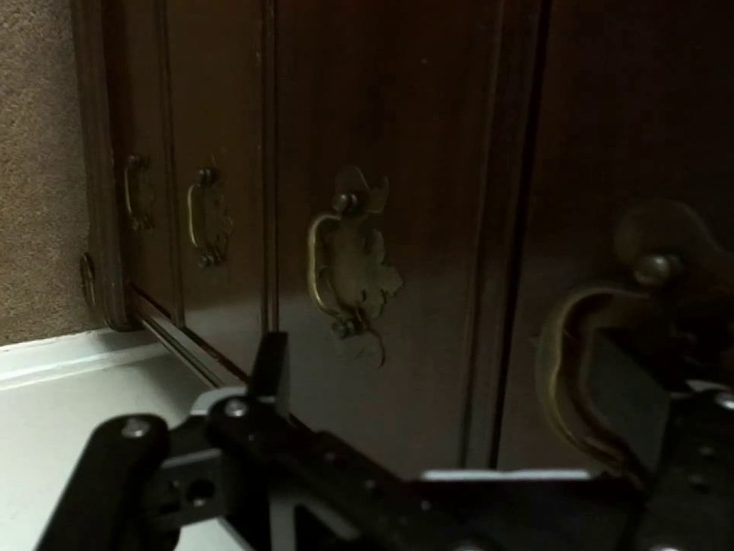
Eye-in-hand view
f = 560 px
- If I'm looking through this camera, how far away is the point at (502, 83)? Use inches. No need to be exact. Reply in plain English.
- 7 inches, roughly.
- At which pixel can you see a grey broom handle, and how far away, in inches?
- This photo doesn't show any grey broom handle.
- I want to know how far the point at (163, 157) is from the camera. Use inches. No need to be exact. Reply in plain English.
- Estimated at 19 inches.
